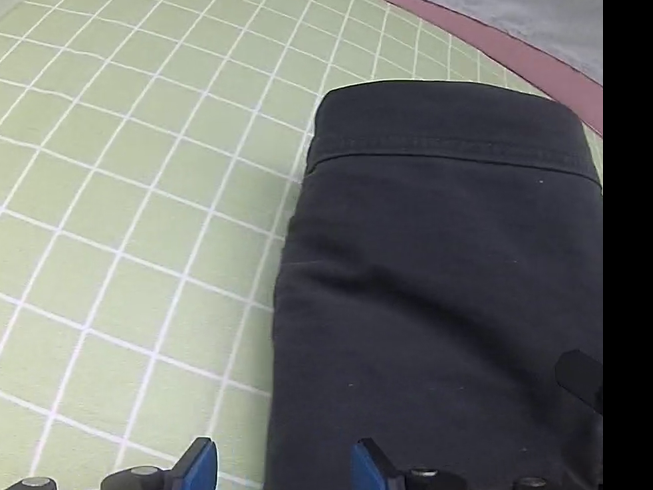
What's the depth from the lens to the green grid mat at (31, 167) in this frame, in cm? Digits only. 26.1
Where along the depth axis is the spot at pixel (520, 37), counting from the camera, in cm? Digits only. 51.5
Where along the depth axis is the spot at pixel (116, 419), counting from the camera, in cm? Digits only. 21.2
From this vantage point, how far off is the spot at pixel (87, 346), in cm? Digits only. 22.4
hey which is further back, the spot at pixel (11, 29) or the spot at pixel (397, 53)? spot at pixel (397, 53)
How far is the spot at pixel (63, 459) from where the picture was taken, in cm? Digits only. 19.3
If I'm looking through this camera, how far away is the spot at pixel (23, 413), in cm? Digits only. 19.6
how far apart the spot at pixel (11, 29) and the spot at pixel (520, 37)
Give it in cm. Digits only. 52.9
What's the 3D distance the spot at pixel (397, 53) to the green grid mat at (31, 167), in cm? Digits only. 34.7
